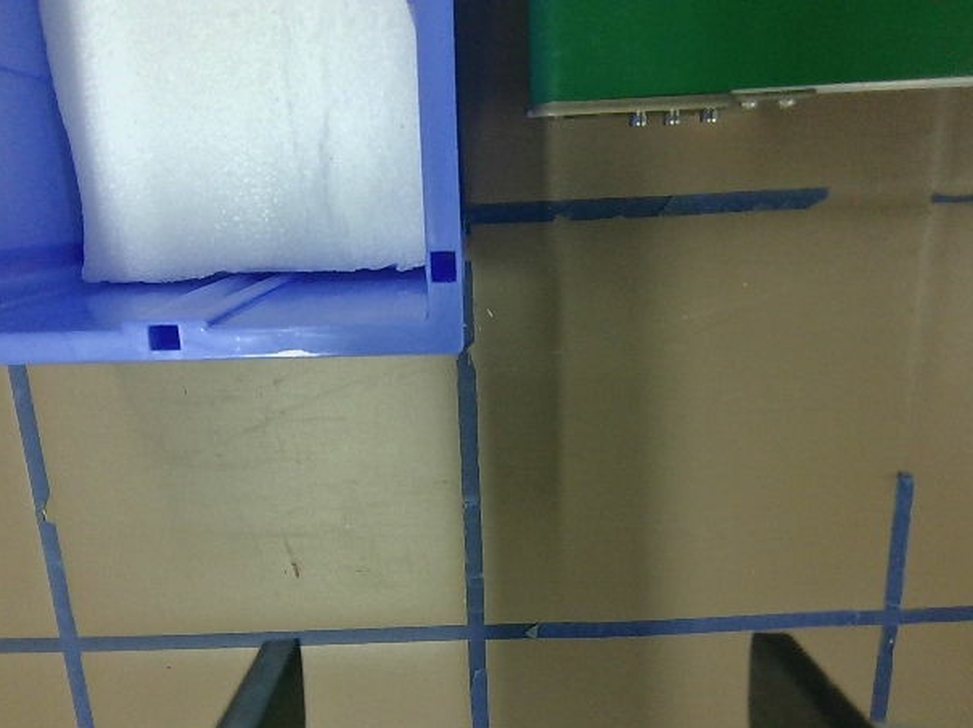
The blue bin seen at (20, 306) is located 25.8 cm from the end effector's fingertips.
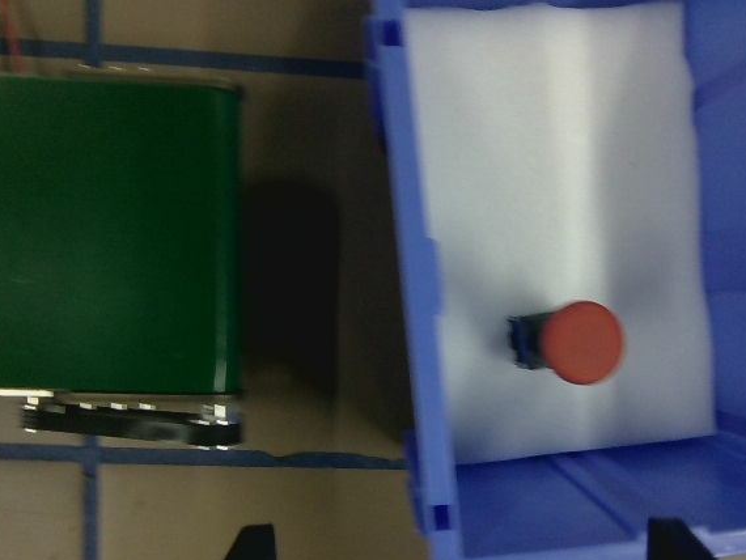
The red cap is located 16.5 cm from the end effector's fingertips.
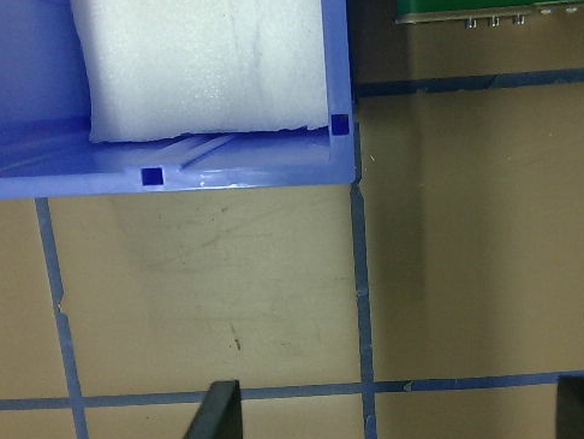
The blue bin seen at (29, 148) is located 27.1 cm from the end effector's fingertips.
